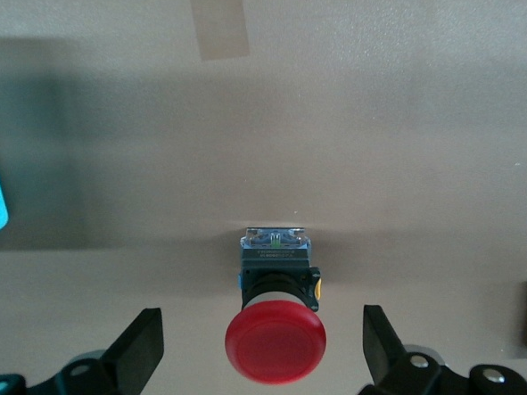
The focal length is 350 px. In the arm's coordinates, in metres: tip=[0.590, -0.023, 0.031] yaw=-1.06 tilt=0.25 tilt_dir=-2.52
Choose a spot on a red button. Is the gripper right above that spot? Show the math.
Red button: at (275, 344)
Going straight down, the gripper lands at: (264, 315)
Offset right in the picture ≈ 0.006 m
Offset up in the picture ≈ 0.007 m (as if seen from straight overhead; perspective puts the point's pixel below the landing spot)
Picture right, in the arm's axes = (cos(yaw), sin(yaw)) = (cos(-1.06), sin(-1.06)) = (0.489, -0.872)
Picture up, in the arm's axes = (-sin(yaw), cos(yaw)) = (0.872, 0.489)
Move = offset right × picture right + offset up × picture up = 0.006 × (0.489, -0.872) + 0.007 × (0.872, 0.489) = (0.009, -0.002) m
Target = tip + move = (0.590, -0.023) + (0.009, -0.002) = (0.599, -0.025) m
Distance to move = √(0.009² + (-0.002)²) = 0.009 m
Lined up (within 0.02 m)? 0.009 < 0.02, so yes
